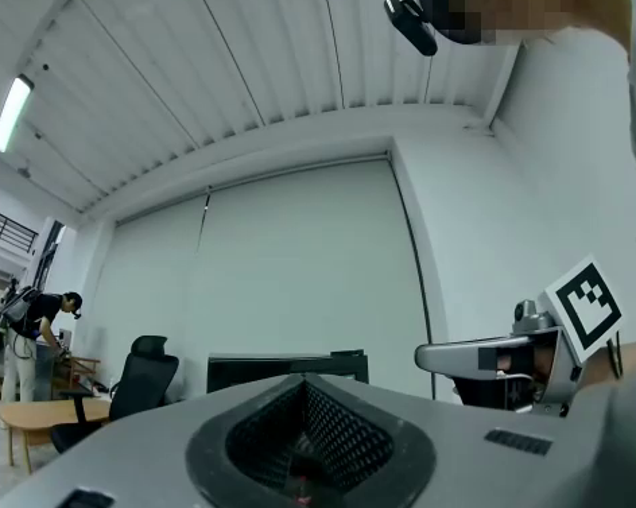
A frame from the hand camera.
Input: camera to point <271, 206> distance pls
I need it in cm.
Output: 169.5 centimetres
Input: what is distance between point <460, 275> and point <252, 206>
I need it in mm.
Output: 1636 millimetres
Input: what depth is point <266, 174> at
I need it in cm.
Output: 184.7 centimetres
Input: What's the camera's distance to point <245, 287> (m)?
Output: 1.429 metres
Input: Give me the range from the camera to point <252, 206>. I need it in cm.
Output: 173.4 centimetres
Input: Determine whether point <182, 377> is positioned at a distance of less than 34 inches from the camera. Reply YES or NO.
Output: NO
